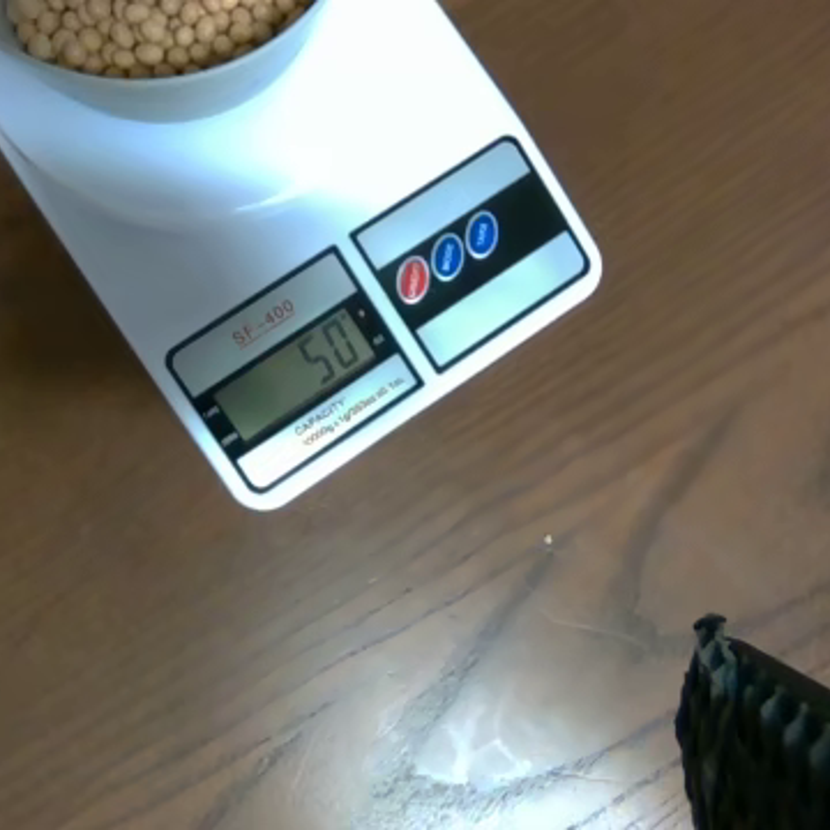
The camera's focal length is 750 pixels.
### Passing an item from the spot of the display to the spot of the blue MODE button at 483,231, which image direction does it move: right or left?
right

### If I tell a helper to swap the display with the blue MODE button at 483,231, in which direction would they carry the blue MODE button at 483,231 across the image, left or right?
left

